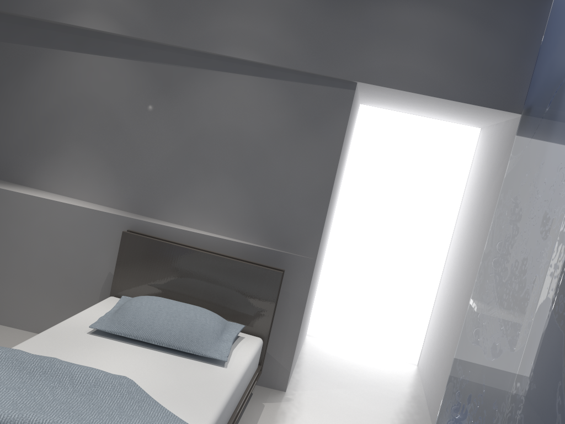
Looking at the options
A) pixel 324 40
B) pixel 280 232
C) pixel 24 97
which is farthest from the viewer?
pixel 24 97

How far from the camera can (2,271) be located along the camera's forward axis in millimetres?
3189

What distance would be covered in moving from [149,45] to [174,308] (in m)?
1.67

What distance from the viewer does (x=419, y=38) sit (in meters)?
2.80

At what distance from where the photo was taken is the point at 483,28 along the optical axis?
2748mm

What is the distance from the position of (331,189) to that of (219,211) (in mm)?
732

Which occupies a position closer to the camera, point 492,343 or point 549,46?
point 492,343

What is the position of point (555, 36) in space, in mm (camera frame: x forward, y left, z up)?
(2480, -1383, 888)

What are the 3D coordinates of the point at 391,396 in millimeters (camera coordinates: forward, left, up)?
(3431, -764, -1294)

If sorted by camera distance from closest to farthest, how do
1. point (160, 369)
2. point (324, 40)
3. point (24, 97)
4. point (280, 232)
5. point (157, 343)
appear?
point (160, 369)
point (157, 343)
point (324, 40)
point (280, 232)
point (24, 97)

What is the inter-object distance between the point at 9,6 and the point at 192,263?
2.02 meters

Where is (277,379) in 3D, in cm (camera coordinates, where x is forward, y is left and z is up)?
(317, 3, -108)

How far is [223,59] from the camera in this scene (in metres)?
3.03

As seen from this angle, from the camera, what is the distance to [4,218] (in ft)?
10.3

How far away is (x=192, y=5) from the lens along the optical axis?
9.72 ft

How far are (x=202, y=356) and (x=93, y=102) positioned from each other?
1.82 metres

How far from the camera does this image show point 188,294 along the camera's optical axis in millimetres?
2973

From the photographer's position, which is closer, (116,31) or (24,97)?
(116,31)

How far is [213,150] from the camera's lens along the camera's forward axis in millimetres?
3097

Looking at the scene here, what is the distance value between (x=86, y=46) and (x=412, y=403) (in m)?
3.25

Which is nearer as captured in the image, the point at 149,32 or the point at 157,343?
the point at 157,343

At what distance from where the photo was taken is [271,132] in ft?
9.92

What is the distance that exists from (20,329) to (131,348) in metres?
1.29
